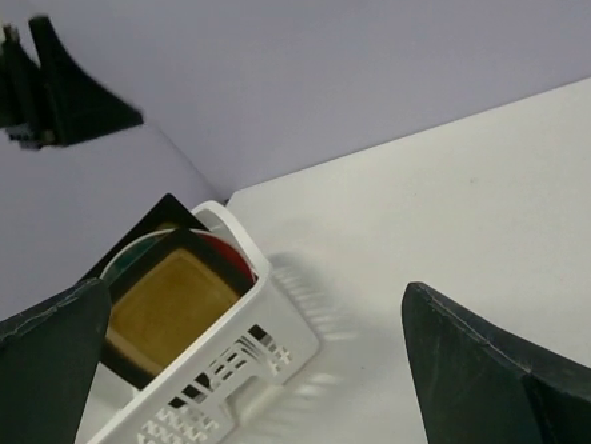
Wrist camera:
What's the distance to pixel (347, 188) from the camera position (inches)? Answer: 33.6 inches
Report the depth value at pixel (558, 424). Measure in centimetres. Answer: 6.8 centimetres
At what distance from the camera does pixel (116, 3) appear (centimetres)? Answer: 85.6 centimetres
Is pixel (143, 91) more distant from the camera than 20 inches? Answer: yes
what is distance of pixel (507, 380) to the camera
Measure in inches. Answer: 3.2 inches
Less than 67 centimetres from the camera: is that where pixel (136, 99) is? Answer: no
